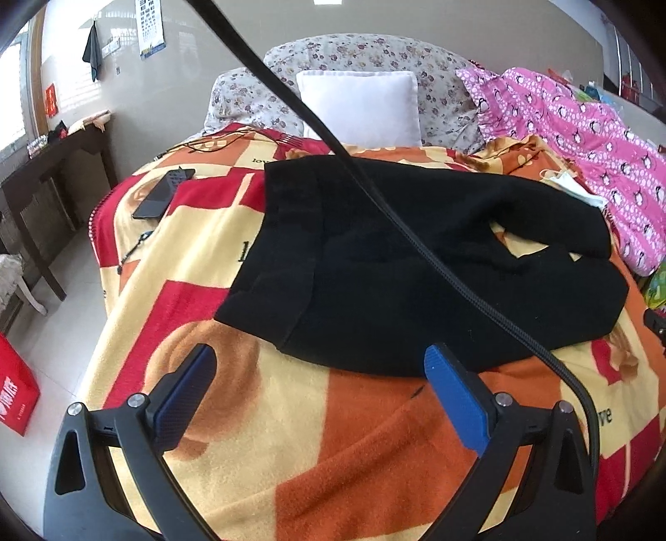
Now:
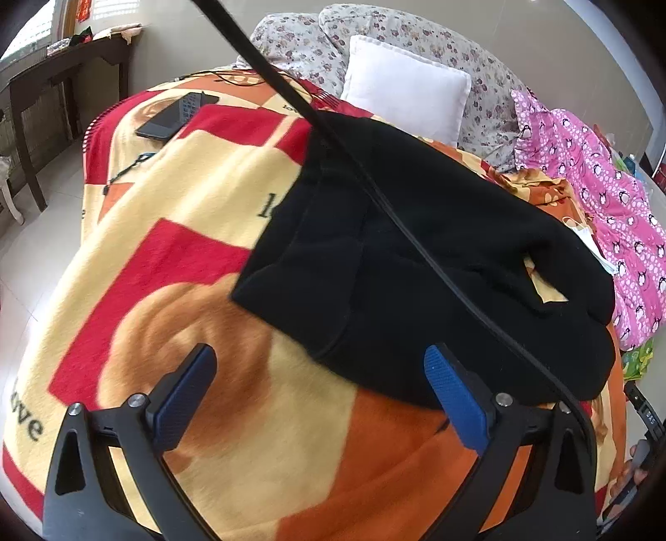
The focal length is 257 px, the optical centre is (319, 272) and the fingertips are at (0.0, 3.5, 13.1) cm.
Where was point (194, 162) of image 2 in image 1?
[183, 232]
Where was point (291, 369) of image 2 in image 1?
[275, 365]
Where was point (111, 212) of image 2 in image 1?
[128, 284]
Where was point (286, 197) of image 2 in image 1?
[255, 241]
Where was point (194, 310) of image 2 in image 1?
[201, 339]
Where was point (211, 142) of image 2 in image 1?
[192, 213]
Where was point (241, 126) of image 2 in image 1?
[212, 194]
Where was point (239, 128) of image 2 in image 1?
[211, 196]
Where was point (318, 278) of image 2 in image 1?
[279, 294]
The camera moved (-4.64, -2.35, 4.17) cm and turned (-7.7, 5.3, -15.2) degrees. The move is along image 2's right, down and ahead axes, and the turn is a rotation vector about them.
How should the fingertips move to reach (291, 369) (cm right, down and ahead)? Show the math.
Match in image 1: (275, 365)
Lens distortion: small
Without the rotation = (275, 365) rotated by (7.7, -5.3, 15.2) degrees = (234, 312)
Parallax in x = 234 - 291 = -57 px
Pixels from centre = 234 - 319 = -85 px
Depth = (focal length * move right - pixels from centre * move ahead) / parallax = (257 * (-4.64) - (-85) * 4.17) / (-57) = (-1192.48 - (-354.45)) / (-57) = -838.03 / (-57) = 14.7 cm
Right of the camera ~ -1.7 cm
Down from the camera ~ 5.9 cm
Offset = (right, down, depth) - fingertips = (-1.7, 5.9, 14.7) - (0.0, 3.5, 13.1) = (-1.7, 2.4, 1.6) cm
Between the fingers? no
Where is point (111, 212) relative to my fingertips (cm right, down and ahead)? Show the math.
Match in image 1: (128, 284)
Lens distortion: too large to triangulate
Depth by eye ~ 15.1 cm
Right of the camera ~ -16.7 cm
Down from the camera ~ -4.8 cm
Offset = (right, down, depth) - fingertips = (-16.7, -4.8, 15.1) - (0.0, 3.5, 13.1) = (-16.7, -8.3, 2.0) cm
Between the fingers? no
